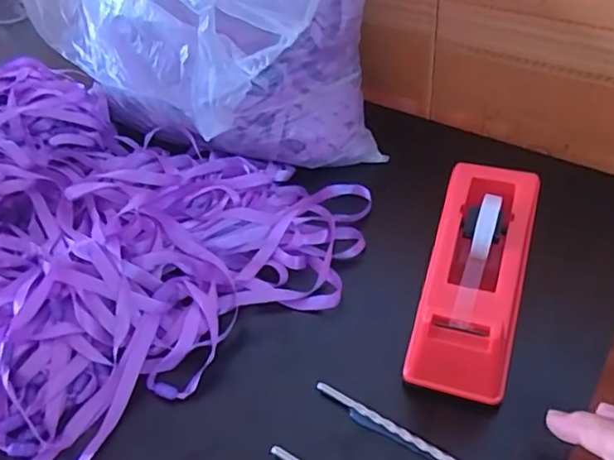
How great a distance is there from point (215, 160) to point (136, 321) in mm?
176

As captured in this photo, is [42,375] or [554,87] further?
[554,87]

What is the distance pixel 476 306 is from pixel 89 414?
24.9 cm

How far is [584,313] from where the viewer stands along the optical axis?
0.410m

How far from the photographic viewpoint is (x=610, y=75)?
47.2 centimetres

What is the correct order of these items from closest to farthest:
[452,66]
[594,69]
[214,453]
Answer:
1. [214,453]
2. [594,69]
3. [452,66]

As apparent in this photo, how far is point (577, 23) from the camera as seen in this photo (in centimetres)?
45.7

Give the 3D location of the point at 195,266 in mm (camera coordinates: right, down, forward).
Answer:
(-83, 28, 445)

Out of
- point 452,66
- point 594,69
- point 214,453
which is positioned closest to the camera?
point 214,453

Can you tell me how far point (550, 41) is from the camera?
0.481 metres

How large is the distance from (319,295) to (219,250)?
0.088 m

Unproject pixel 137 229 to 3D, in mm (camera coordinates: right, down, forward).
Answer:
(-128, 0, 449)

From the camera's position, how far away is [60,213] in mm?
462

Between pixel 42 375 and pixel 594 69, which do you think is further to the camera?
pixel 594 69

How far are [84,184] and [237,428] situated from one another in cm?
23.0

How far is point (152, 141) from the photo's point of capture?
538mm

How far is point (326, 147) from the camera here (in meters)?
0.518

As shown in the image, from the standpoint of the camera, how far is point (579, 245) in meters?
0.452

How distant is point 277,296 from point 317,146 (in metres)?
0.150

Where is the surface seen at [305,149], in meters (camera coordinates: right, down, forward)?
(-0.001, -0.070, 0.516)

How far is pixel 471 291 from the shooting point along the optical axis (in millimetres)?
346

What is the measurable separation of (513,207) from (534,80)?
7.19 inches

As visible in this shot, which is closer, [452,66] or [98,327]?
[98,327]
